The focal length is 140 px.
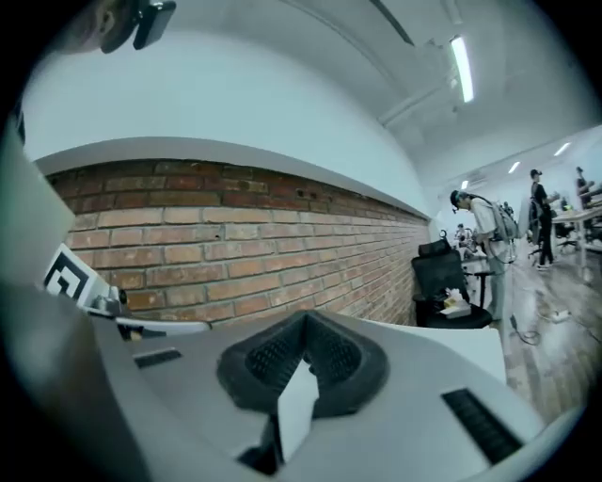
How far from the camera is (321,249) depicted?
0.63 metres

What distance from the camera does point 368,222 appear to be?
3.007 feet

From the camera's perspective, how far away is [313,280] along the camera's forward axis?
56.8 centimetres

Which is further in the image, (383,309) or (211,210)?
(383,309)

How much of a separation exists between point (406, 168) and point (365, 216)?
1.66 meters

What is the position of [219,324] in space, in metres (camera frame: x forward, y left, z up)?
(0.344, 0.250, -0.252)

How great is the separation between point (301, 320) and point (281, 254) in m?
0.42

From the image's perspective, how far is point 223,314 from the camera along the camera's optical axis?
0.36 meters

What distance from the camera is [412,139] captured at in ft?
7.13

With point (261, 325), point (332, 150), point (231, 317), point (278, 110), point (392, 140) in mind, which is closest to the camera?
point (261, 325)

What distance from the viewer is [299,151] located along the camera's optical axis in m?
0.47

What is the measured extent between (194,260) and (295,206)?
16.68 inches

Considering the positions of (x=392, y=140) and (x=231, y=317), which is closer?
(x=231, y=317)

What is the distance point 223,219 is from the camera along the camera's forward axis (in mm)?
419

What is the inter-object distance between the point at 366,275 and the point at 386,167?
938 millimetres

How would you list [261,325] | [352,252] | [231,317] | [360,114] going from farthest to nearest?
[360,114] > [352,252] > [231,317] > [261,325]

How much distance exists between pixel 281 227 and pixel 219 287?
29.8 cm

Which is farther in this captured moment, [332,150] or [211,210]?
[332,150]

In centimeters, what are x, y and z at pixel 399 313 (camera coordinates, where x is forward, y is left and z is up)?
(98.4, -79.4, -62.6)

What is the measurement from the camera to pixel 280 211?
0.55 m

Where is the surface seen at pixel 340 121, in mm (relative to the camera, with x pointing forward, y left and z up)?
(770, -240, 771)

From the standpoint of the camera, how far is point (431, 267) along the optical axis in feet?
3.77

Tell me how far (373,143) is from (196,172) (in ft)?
4.36
